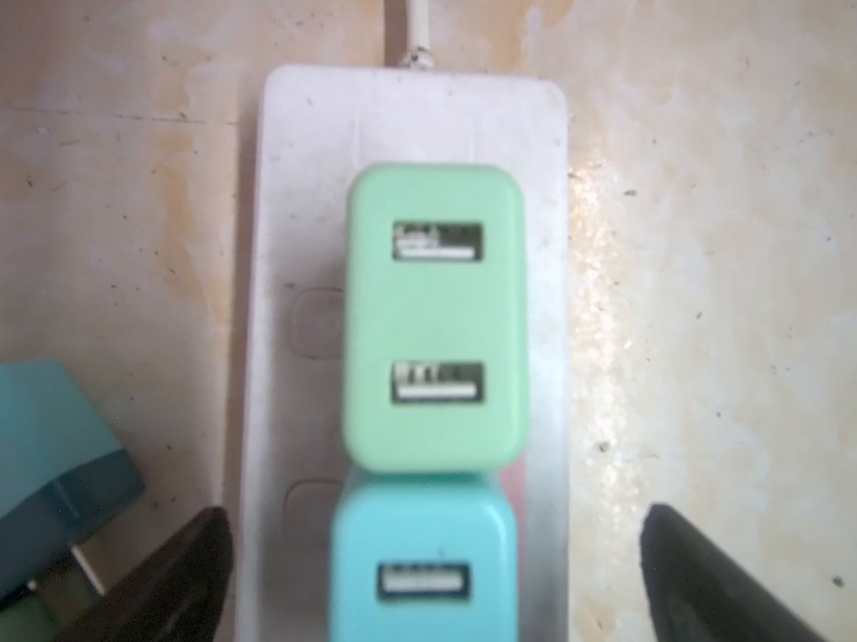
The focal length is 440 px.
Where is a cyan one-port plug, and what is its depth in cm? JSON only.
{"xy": [421, 577], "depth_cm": 5.9}
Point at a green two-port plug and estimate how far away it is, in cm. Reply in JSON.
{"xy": [434, 316], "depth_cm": 6.1}
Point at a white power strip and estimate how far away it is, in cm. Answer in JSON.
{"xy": [310, 170], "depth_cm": 10.8}
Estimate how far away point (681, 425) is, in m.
0.137
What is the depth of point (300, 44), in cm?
13.8
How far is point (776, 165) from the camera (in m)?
0.145
